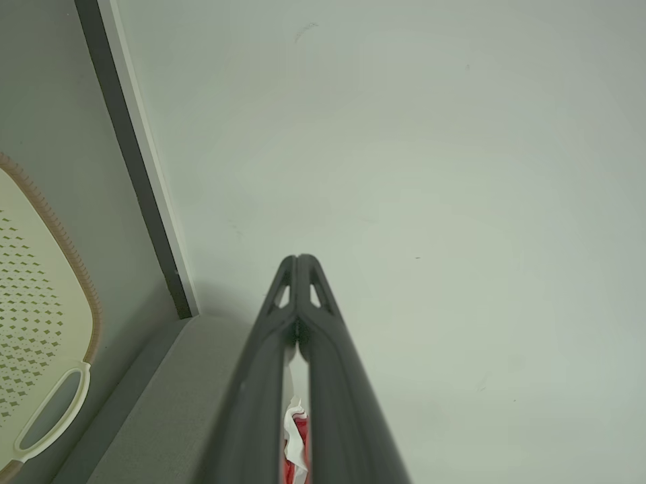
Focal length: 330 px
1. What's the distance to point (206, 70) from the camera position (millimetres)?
Roughly 416 millimetres from the viewpoint.
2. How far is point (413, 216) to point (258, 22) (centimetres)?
That's roughly 31.0 centimetres.
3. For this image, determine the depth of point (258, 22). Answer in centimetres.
Roughly 37.8 centimetres.
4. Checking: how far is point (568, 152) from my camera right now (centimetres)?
40.1 centimetres or so.
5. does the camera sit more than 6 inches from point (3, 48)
yes
